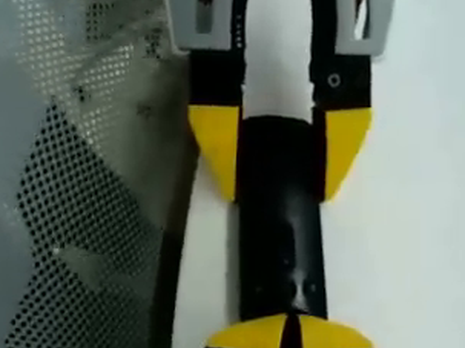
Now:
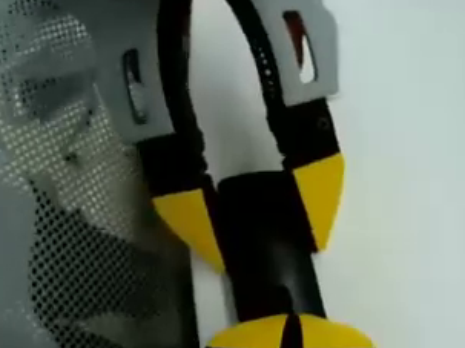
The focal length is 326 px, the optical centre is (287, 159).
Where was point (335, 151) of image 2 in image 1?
[366, 105]
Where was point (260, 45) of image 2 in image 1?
out of view
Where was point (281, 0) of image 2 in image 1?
out of view
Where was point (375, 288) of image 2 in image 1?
[366, 258]
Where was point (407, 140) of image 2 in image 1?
[424, 133]
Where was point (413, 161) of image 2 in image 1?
[426, 153]
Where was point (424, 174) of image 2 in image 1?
[433, 167]
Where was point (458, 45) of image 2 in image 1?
out of view
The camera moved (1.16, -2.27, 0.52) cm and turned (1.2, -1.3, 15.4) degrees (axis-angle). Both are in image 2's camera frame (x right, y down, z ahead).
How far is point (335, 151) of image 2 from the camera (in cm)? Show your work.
Match in image 1: (366, 105)
Lens distortion: small
Corrected for the turn = (366, 105) rotated by (-1.2, 1.3, -15.4) degrees = (357, 92)
Shift in y = 92 - 151 = -59 px
Pixels from centre = 92 - 159 = -67 px
Depth = (focal length × move down - pixels from centre × move ahead) / shift = (326 × (-2.27) - (-67) × 0.52) / (-59) = (-740.02 - (-34.84)) / (-59) = -705.18 / (-59) = 12.0 cm
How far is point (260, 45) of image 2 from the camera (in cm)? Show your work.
Match in image 1: out of view, so can't triangulate
Depth by eye ≈ 10.8 cm
